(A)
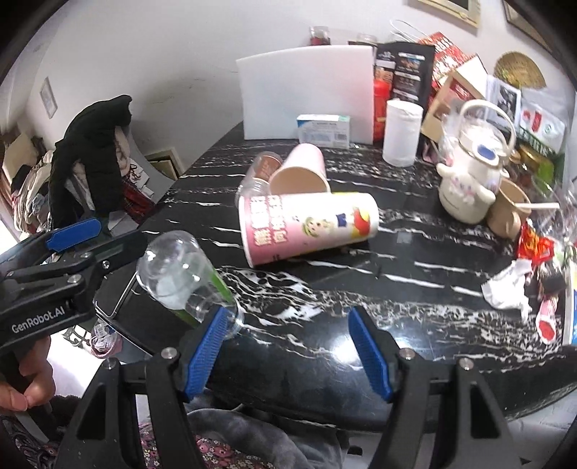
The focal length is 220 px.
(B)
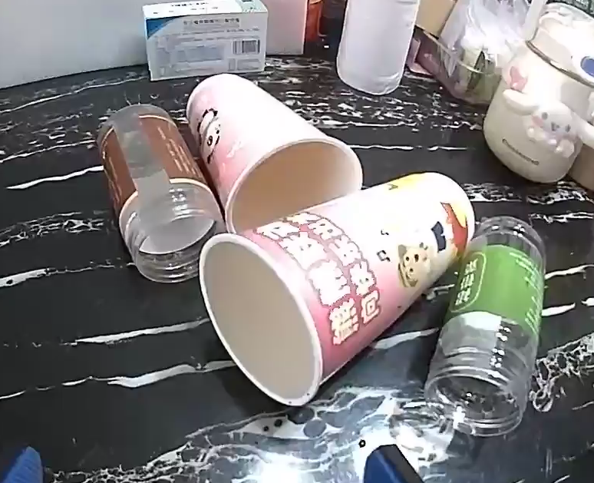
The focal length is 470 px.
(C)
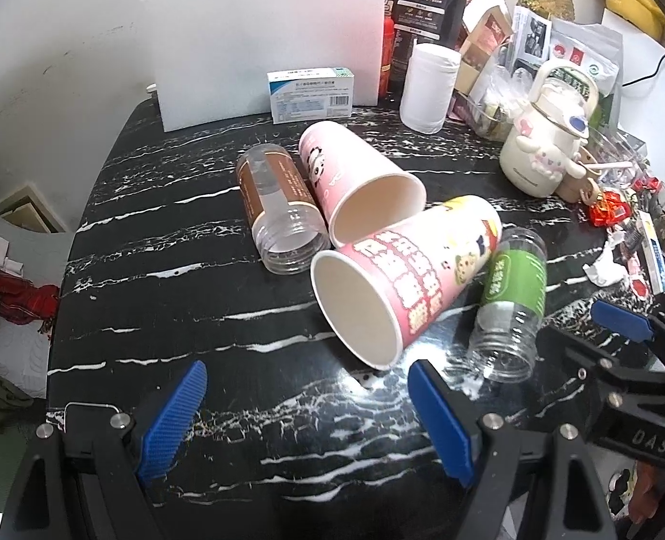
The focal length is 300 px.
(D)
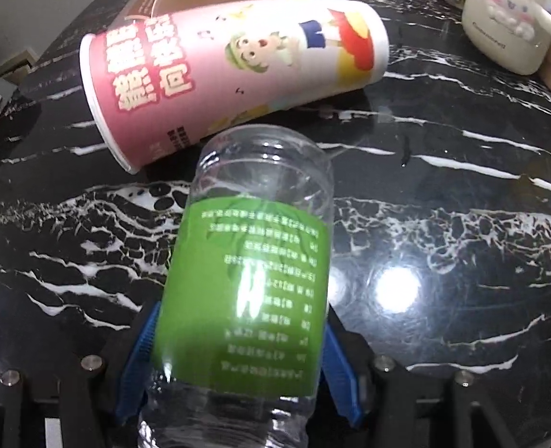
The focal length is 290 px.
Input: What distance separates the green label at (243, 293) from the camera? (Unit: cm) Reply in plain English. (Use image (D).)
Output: The green label at (243, 293) sits about 7.8 centimetres away.
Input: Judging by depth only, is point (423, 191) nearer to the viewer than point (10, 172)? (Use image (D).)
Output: Yes.
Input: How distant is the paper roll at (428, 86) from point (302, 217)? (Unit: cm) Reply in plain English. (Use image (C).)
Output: roughly 29.6 centimetres
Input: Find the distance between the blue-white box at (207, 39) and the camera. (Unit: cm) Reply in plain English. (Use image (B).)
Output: The depth is 43.6 centimetres.
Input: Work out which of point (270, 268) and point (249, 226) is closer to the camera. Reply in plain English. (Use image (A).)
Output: Pretty sure it's point (249, 226).
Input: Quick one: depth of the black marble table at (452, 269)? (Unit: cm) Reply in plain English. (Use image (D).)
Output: 13.3 centimetres from the camera.
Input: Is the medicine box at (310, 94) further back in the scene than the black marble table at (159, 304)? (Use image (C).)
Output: Yes.
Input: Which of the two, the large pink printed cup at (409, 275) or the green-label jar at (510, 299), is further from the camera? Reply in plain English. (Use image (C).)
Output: The green-label jar is the more distant one.
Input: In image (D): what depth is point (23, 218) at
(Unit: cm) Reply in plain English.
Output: It's roughly 16.9 centimetres from the lens.
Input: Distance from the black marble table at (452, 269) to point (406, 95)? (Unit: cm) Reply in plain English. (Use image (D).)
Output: 12.5 centimetres or so.
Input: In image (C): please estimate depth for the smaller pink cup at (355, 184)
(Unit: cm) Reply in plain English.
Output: Depth: 20.6 centimetres.
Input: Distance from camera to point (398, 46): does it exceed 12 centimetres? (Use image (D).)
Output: Yes.
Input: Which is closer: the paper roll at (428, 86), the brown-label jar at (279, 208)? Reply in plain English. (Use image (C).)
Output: It looks like the brown-label jar is nearer.
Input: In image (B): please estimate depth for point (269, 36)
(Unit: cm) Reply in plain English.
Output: Roughly 49.4 centimetres from the viewpoint.
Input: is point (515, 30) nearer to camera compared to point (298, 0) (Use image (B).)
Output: Yes.
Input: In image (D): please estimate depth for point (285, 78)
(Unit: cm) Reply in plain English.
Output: Point (285, 78) sits about 13.1 centimetres away.
